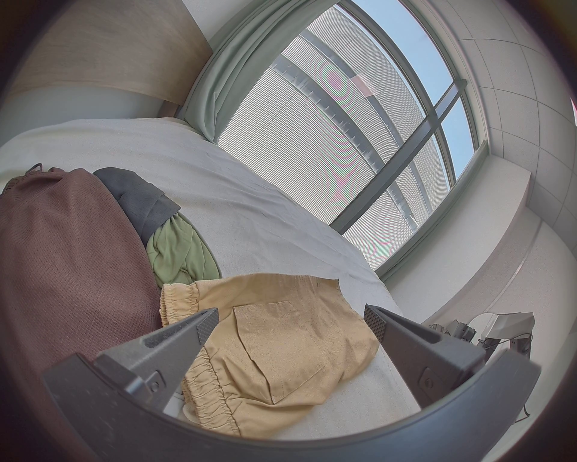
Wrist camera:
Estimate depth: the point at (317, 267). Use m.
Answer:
0.521
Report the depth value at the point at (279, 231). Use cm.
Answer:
53.1
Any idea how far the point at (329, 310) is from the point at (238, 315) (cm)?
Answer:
26.8
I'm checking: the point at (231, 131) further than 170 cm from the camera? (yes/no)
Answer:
No
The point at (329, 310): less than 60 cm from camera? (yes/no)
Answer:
Yes
